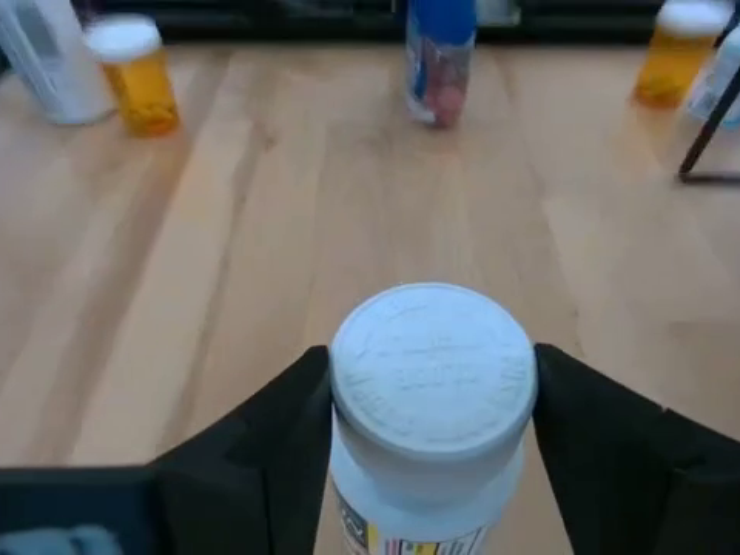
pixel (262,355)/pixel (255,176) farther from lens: pixel (255,176)
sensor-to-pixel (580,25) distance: 441 mm
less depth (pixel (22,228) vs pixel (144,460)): pixel (144,460)
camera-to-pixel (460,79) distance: 340 mm
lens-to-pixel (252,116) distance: 378 mm
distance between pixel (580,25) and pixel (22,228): 464 mm
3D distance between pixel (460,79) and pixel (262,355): 229 mm
